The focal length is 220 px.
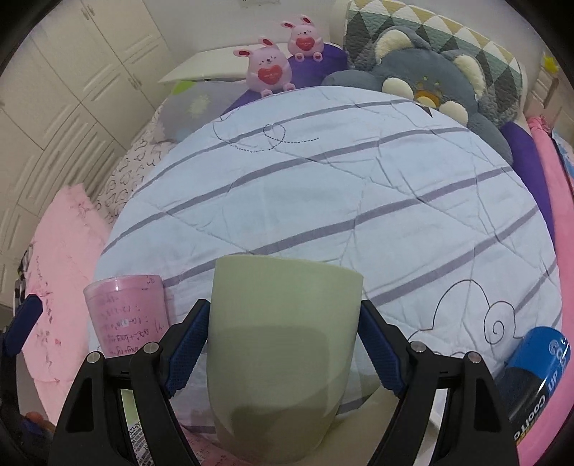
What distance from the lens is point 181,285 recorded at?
165mm

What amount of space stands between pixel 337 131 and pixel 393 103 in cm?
9.7

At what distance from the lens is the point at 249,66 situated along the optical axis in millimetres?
393

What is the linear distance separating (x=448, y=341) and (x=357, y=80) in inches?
26.43

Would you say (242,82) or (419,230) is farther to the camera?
(242,82)

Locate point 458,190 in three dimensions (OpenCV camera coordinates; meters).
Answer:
(0.159, -0.050, 0.149)

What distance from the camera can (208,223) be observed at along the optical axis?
180mm

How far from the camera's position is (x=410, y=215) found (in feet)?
0.498

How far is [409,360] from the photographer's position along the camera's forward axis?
0.066 metres

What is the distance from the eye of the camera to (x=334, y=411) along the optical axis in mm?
90

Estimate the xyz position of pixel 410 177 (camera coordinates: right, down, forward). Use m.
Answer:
(0.110, -0.059, 0.162)

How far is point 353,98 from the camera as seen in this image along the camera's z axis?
0.207m

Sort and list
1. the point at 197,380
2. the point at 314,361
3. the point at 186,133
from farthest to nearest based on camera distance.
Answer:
the point at 186,133
the point at 197,380
the point at 314,361

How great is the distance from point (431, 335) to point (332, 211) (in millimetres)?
120

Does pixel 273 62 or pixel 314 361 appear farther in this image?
pixel 273 62

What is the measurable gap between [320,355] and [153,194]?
227 mm

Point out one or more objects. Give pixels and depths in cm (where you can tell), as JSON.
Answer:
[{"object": "pale green cup", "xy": [283, 344], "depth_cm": 8.3}, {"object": "blue can", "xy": [538, 373]}]

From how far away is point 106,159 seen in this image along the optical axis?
1159mm
